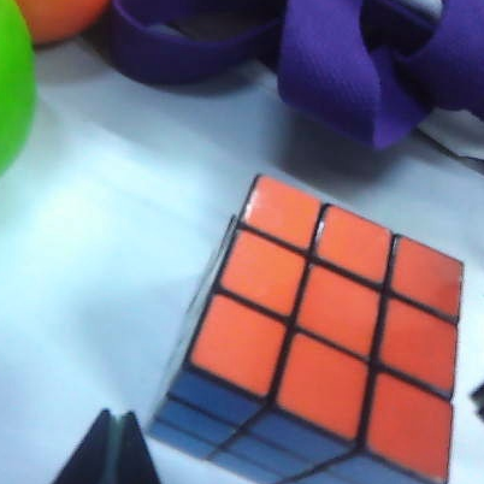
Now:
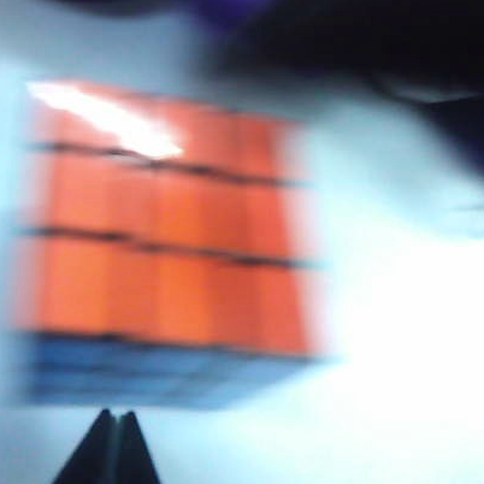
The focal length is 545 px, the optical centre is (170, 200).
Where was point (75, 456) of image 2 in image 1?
on the gripper
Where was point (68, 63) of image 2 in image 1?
[171, 142]
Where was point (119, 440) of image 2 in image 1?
on the gripper
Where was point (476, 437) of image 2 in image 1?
out of view
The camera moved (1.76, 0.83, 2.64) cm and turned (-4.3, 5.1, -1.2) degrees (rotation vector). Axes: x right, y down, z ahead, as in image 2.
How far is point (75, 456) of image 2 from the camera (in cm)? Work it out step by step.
Same point in image 1: it moves with the camera, so can't triangulate
Depth: about 8.2 cm
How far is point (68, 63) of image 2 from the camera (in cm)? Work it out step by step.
Same point in image 1: (171, 142)
Lens distortion: small
With the camera's turn undone = (171, 142) rotated by (4.3, -5.1, 1.2) degrees = (124, 99)
Disparity in x = 124 - 68 = 56 px
Pixels from centre = 124 - 170 = -46 px
Depth = (focal length * move right - pixels from centre * move ahead) / disparity = (545 * 1.76 - (-46) * 2.64) / 56 = (959.2 - (-121.44)) / 56 = 1080.64 / 56 = 19.3 cm
